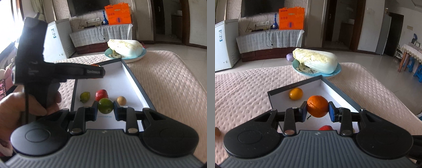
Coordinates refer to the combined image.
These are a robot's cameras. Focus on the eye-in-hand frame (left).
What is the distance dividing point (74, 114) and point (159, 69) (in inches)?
13.72

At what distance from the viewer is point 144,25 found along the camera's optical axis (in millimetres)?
1651

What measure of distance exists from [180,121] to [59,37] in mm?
1953

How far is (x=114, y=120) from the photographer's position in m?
0.204

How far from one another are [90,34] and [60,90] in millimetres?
1592

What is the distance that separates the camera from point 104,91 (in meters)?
0.243

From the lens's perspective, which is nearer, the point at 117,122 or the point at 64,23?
the point at 117,122

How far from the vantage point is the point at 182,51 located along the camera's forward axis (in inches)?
59.14

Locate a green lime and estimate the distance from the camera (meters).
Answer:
[105, 105], 0.128 meters

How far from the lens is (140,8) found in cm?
144.8

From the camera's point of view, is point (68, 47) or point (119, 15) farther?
point (68, 47)

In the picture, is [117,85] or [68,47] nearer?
[117,85]

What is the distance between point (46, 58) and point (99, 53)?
1245 mm

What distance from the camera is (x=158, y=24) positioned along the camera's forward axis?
239.8 cm

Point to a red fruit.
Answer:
(101, 94)

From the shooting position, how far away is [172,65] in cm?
32.9

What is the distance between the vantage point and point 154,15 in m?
1.474

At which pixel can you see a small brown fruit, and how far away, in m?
[121,100], 0.222 m

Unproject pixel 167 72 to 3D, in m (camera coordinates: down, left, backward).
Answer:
(-0.024, -0.233, -0.300)

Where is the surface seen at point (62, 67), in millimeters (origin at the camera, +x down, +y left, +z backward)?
(-14, 49, -101)
